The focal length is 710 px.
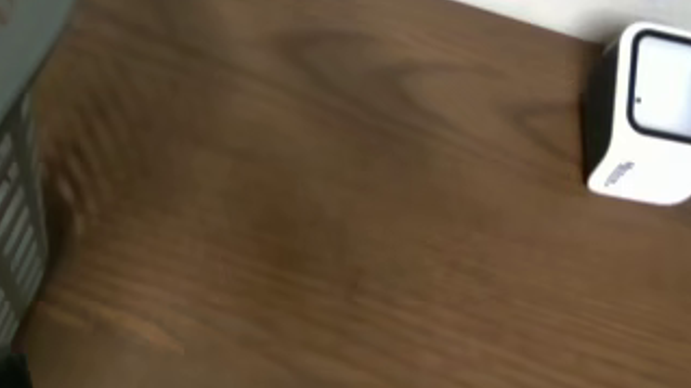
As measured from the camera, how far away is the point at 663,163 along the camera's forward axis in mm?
522

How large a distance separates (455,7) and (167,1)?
251mm

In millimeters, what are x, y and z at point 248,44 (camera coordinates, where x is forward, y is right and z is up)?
(564, -79, 121)

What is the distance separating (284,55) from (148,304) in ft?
0.733

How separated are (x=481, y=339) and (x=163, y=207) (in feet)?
0.788

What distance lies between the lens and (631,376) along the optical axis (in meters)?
0.507

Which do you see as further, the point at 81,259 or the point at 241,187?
the point at 241,187

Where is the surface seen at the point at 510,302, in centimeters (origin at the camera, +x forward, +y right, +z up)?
(51.3, 11.9, -7.7)

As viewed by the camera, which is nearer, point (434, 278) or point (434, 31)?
point (434, 278)

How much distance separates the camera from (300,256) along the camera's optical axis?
499 mm

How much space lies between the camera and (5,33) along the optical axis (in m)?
0.244

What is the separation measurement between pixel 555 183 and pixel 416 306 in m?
0.160

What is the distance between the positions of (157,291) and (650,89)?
387 millimetres

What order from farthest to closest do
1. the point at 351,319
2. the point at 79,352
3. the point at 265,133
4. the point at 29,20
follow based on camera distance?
the point at 265,133 → the point at 351,319 → the point at 79,352 → the point at 29,20

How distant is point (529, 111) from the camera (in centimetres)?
58.8

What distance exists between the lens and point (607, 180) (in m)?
0.550

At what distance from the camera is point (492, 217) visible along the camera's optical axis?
540mm

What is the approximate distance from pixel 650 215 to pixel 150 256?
38.9cm

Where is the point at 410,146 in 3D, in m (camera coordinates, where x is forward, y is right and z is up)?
(0.553, 0.051, 0.038)

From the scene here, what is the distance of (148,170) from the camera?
1.658ft

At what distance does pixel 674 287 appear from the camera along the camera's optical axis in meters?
0.544

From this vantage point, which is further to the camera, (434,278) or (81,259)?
(434,278)

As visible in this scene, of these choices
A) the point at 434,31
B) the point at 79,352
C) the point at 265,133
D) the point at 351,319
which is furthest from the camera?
the point at 434,31
